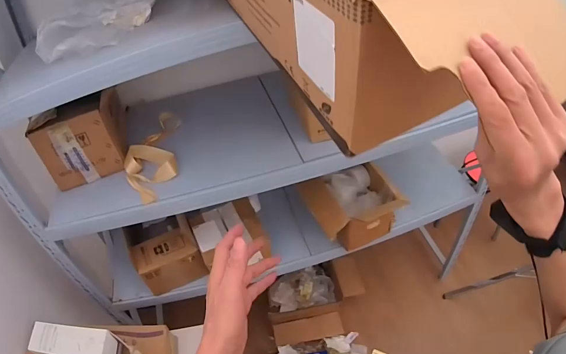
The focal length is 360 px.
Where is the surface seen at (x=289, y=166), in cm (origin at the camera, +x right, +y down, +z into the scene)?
(1.6, -2.7, 90.0)

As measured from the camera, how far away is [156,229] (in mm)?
1140

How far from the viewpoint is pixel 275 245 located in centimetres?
122.4

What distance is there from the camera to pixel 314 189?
1.162 metres

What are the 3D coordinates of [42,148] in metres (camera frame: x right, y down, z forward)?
(-0.615, -0.059, 0.780)

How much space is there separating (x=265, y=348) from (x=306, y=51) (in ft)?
4.718

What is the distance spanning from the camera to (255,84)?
1.219 meters

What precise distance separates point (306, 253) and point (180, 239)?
0.409 m

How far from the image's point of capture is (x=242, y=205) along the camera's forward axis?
115.3 cm

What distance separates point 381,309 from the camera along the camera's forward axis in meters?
1.671

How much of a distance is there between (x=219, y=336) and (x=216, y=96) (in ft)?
3.123

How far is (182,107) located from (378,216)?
706 millimetres

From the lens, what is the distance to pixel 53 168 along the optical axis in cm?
83.1

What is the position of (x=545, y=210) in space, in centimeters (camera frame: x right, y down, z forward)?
(25.0, 3.9, 27.6)

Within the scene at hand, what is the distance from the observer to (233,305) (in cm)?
35.3

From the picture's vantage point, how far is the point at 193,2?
72.6 centimetres

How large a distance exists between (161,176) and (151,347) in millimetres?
453
